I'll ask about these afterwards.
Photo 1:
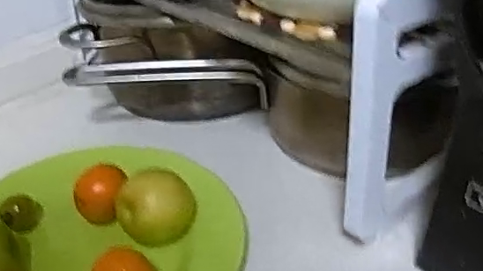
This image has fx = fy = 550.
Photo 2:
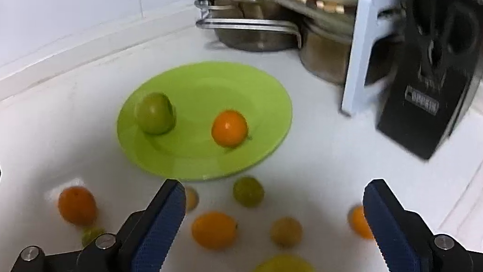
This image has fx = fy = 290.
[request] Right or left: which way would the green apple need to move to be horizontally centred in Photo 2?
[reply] right
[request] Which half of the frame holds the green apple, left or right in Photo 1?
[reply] left
